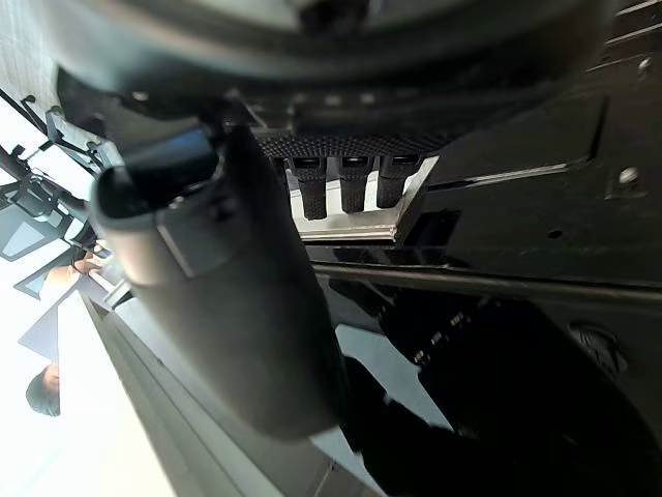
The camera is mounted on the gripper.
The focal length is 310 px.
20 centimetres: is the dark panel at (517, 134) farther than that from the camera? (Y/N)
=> N
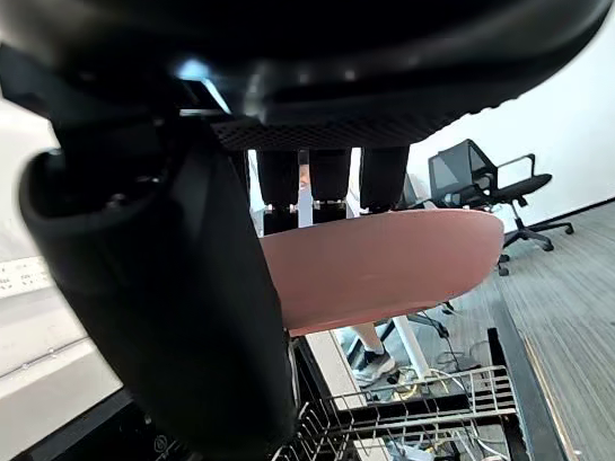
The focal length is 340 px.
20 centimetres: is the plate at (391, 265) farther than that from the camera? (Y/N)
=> N
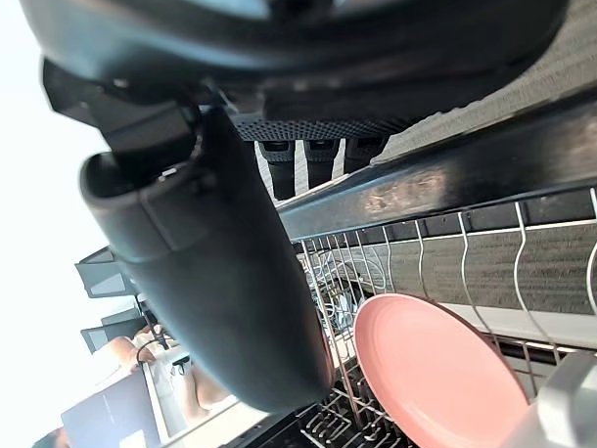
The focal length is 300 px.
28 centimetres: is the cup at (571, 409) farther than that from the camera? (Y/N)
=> N
